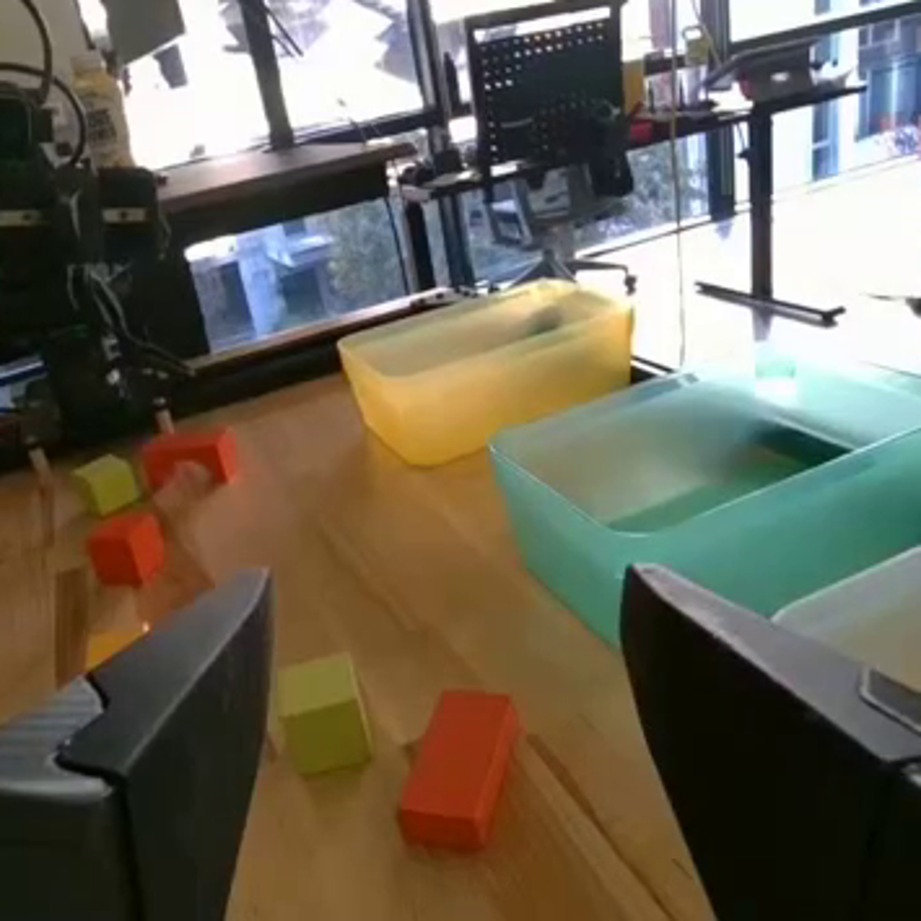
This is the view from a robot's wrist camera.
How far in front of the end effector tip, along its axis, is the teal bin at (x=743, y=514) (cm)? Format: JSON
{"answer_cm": 19.8}
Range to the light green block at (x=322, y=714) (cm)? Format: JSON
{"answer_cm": 31.7}
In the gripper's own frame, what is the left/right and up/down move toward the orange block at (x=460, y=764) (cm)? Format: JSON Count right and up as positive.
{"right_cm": 1.8, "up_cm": -15.0}
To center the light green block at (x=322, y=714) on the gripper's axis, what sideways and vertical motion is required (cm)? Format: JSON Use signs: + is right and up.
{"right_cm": -3.2, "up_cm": -14.6}
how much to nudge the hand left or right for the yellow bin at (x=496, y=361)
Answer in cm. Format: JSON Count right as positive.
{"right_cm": 6.4}
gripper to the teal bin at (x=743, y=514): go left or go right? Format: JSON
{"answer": "right"}
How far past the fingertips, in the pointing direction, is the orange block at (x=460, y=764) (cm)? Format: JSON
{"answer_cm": 14.5}
